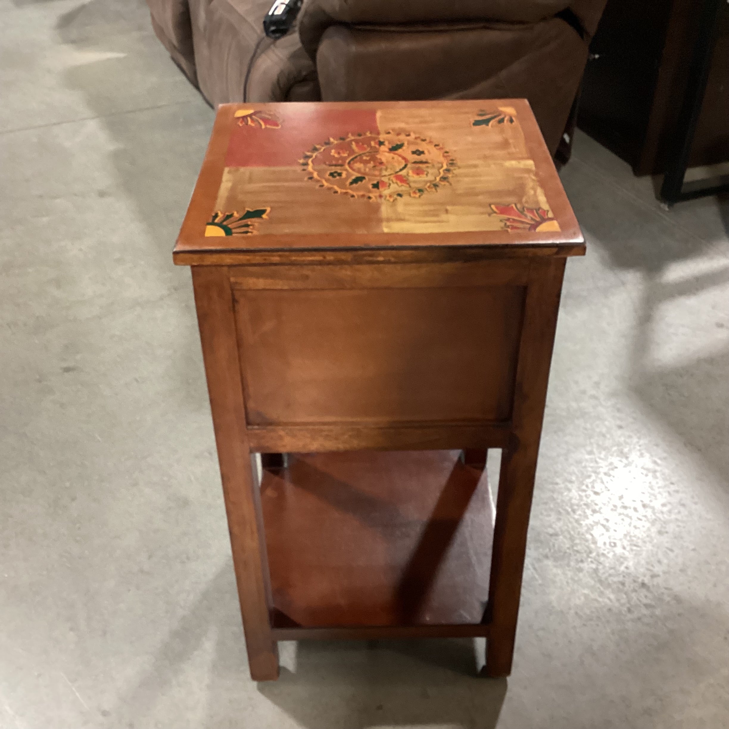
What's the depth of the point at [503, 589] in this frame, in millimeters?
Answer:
1541 millimeters
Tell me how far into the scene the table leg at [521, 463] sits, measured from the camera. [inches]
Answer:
55.8 inches
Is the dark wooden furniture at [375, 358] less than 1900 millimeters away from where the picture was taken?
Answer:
Yep
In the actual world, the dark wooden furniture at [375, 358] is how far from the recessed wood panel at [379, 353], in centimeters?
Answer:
0.7 centimeters
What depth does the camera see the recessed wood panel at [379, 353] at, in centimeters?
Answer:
135.3 centimeters
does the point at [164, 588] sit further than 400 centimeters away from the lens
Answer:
Nope
